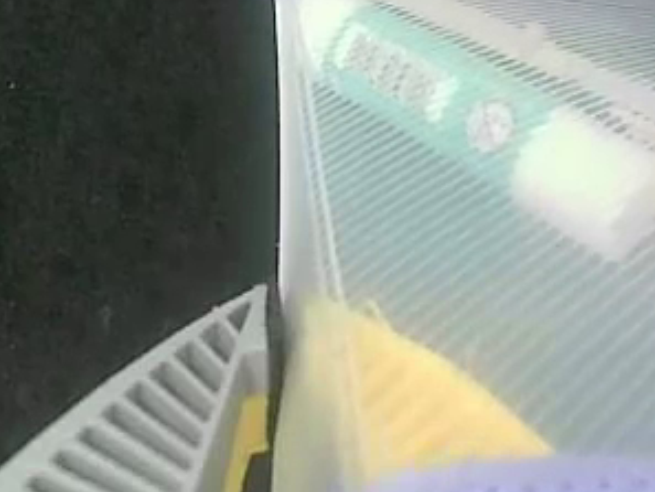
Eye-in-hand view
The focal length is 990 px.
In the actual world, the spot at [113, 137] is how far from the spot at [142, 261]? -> About 1.6 in, straight-line.
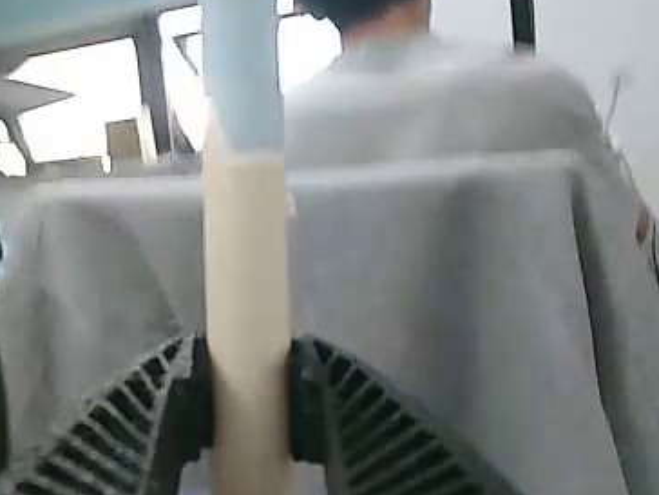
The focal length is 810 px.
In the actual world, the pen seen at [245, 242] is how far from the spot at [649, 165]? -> About 68.3 in, straight-line.
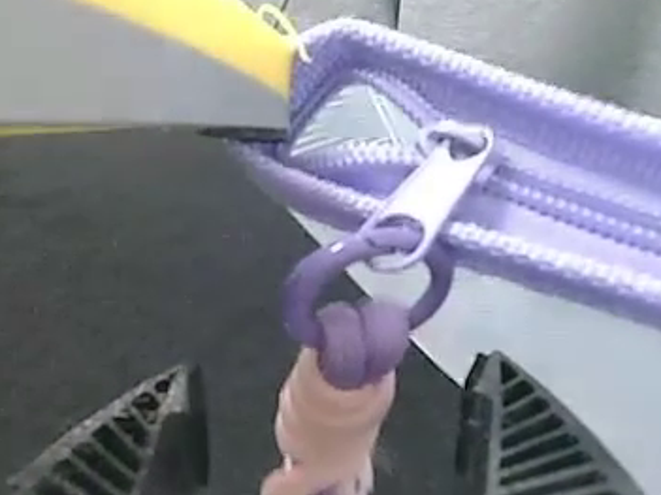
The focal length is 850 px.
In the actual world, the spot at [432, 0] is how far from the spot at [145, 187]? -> About 14.7 in, straight-line.
